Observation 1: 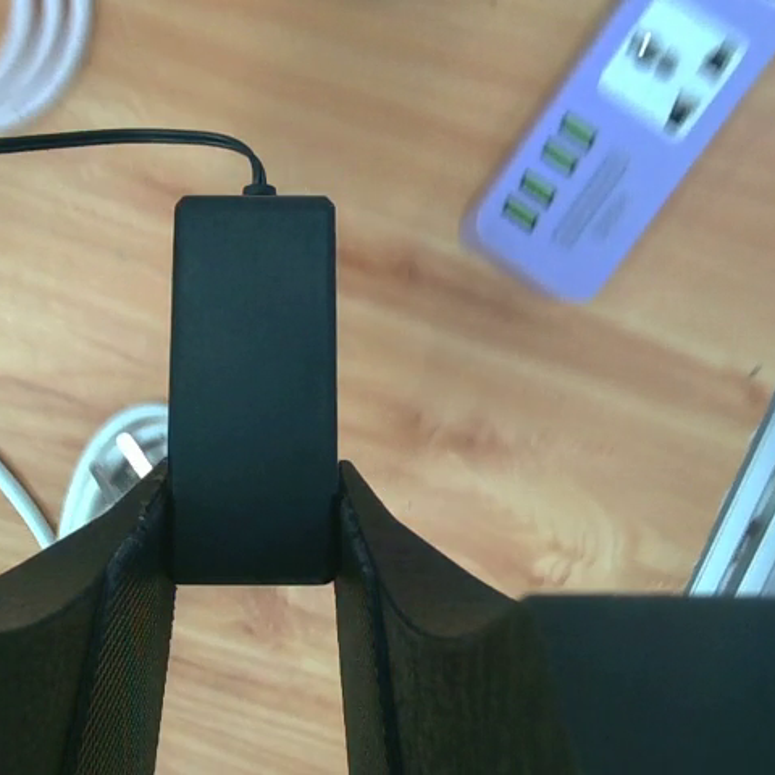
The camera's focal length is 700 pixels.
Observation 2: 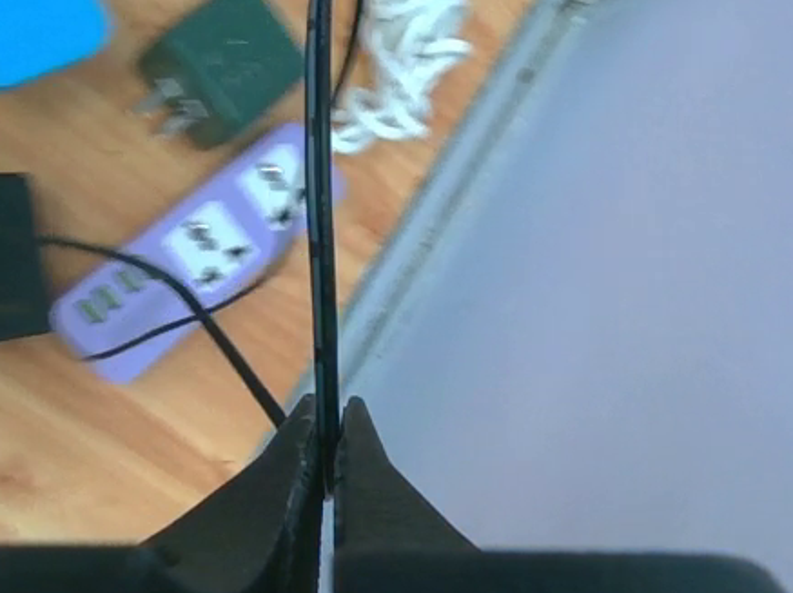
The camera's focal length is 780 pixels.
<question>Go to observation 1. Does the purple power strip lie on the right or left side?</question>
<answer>Right.</answer>
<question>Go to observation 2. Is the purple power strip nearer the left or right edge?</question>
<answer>Left.</answer>
